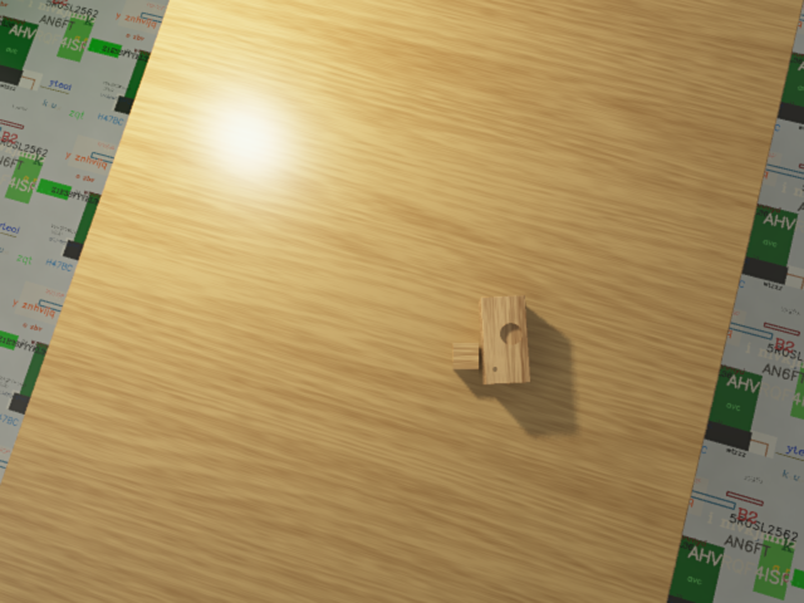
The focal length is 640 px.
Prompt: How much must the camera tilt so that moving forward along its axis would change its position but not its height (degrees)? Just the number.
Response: 82

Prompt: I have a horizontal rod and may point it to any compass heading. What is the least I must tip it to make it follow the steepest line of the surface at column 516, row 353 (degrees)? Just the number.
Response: 0

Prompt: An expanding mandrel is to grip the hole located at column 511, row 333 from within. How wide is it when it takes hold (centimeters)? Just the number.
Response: 2.3

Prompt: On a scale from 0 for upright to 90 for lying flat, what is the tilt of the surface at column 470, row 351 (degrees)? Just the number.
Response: 90

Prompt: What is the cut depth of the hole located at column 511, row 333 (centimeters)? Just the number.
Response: 0.6

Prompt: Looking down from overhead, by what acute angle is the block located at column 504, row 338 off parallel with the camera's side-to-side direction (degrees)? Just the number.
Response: 88

